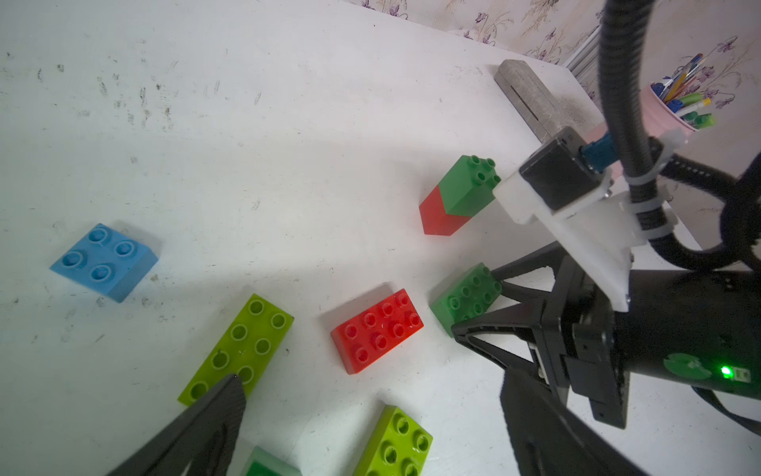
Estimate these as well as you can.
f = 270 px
[request] To keep a tool well away from the blue brick near (107, 261), on which side of the green toy brick near (471, 179) should it wait, left or right in the image? Answer in JSON.
[reply] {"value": "right"}
[request] Sweeping the blue brick near (107, 261) farther from the lime green lego brick near (247, 346): fingers go on which side of the blue brick near (107, 261), left or right, in the camera view? Answer in JSON.
[reply] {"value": "right"}
[request] Scanning the camera image from right to left, does the green toy brick near (471, 179) show up earlier than the gripper? Answer in JSON.
[reply] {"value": "yes"}
[request] If this photo were cropped to just its left half, would most of the lime green lego brick near (247, 346) survive the crop? Answer in JSON.
[reply] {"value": "yes"}
